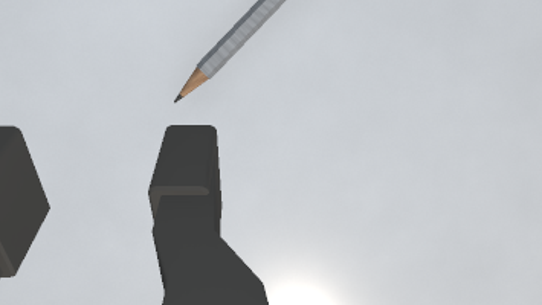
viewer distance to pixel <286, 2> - 17.9 centimetres
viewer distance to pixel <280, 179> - 19.4 centimetres
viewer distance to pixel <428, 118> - 19.9 centimetres
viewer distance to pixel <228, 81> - 18.2 centimetres
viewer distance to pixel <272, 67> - 18.3 centimetres
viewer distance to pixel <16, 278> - 18.4 centimetres
